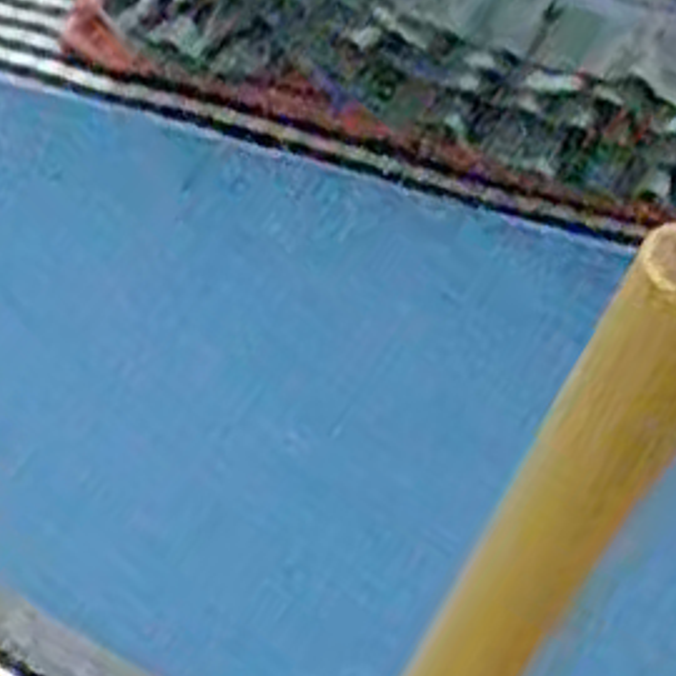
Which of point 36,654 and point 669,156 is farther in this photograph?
point 669,156

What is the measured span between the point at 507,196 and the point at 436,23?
0.118 m

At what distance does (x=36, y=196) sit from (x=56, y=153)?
0.036 m

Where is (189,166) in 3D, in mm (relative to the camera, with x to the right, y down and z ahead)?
(-92, -106, 893)

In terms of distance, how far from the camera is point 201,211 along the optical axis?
0.907m

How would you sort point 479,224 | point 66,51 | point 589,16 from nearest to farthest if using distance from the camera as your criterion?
point 589,16
point 479,224
point 66,51

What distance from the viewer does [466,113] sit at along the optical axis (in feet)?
2.742

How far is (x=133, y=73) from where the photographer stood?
3.034 ft

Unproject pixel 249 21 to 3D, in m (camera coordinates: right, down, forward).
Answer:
(-0.054, -0.191, 0.867)

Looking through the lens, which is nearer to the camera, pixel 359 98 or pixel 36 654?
pixel 36 654

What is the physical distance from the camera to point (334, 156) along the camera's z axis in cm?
88.7

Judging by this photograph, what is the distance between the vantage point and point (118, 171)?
91.4 cm

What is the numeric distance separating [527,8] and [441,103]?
8.6 centimetres

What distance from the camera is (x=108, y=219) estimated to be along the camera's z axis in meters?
0.934

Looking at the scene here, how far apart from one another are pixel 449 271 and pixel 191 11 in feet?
0.733

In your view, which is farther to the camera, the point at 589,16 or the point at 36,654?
the point at 589,16

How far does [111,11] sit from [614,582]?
46.0cm

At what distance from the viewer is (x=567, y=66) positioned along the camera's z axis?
798 millimetres

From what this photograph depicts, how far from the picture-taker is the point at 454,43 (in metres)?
0.807

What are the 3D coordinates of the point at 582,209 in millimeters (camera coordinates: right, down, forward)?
(143, -76, 849)

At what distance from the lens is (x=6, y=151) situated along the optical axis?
0.937 meters

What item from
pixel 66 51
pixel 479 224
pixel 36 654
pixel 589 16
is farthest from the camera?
pixel 66 51

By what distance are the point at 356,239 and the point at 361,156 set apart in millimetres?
51
